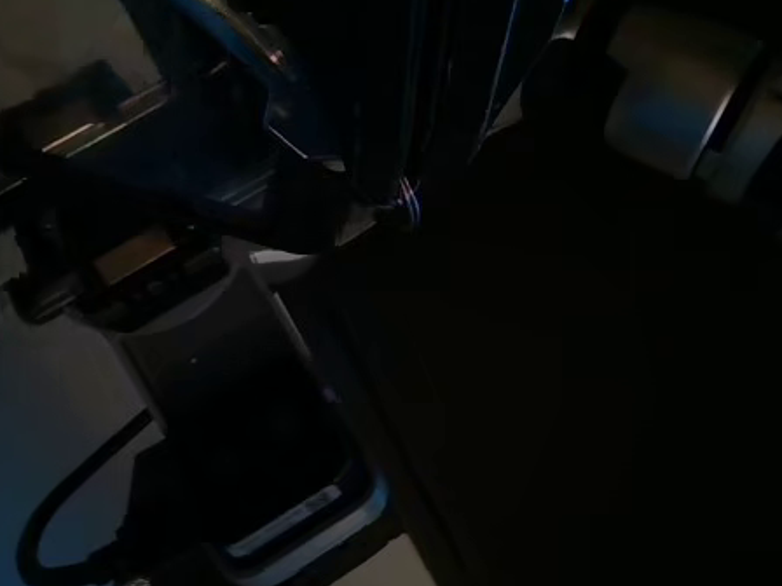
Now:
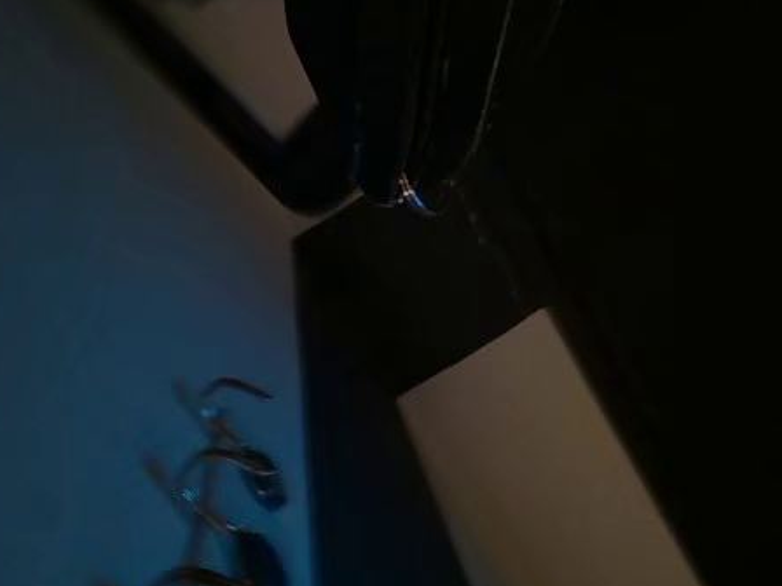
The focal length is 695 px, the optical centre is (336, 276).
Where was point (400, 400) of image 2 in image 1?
out of view
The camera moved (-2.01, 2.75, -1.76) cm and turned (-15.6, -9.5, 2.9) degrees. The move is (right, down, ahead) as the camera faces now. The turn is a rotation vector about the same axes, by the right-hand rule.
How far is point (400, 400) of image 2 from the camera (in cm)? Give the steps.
In image 1: out of view, so can't triangulate
Estimated depth ≈ 77.3 cm
